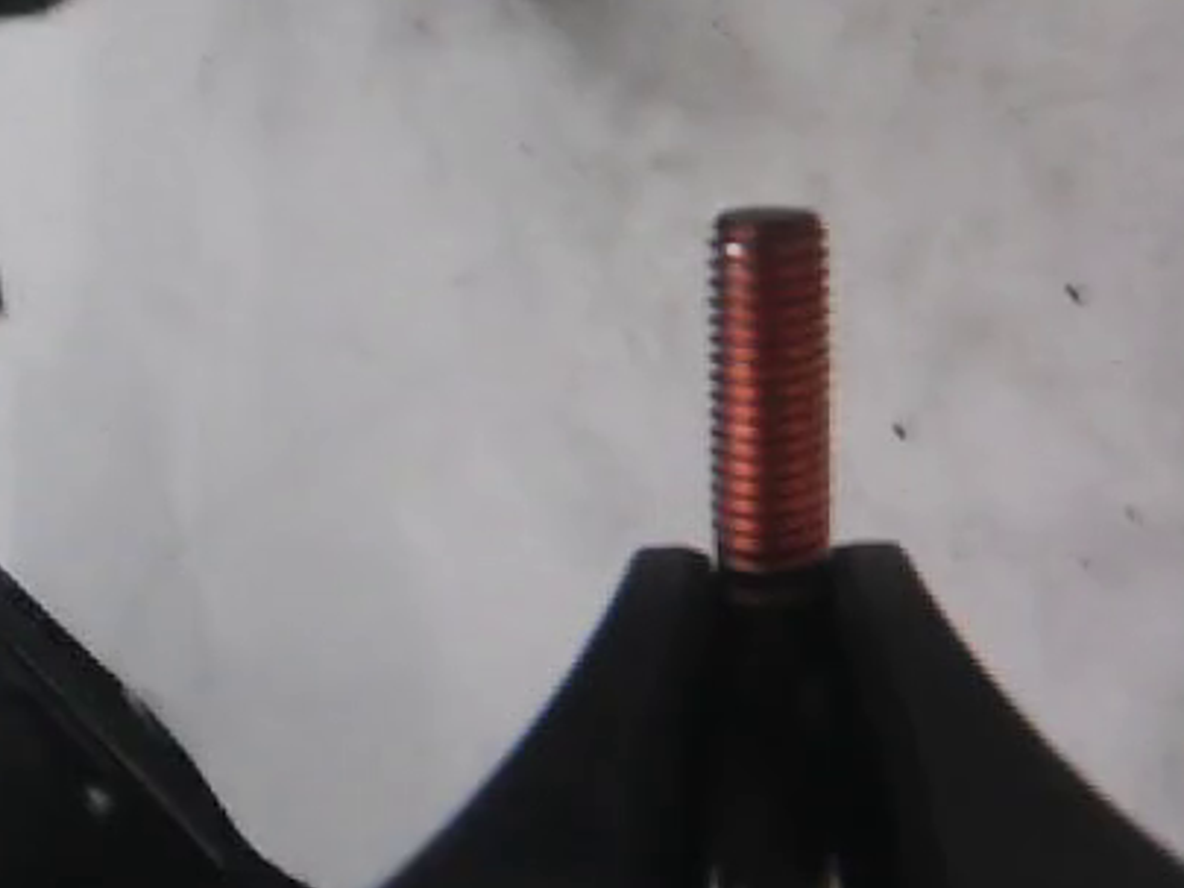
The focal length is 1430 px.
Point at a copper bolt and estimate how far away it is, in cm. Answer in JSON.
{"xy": [769, 253], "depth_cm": 10.4}
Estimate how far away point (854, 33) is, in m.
0.195
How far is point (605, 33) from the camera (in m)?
0.224
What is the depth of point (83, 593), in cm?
41.2
